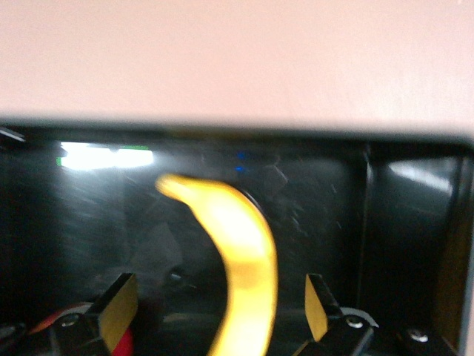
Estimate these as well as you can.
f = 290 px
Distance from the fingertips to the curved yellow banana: 0.042 metres.
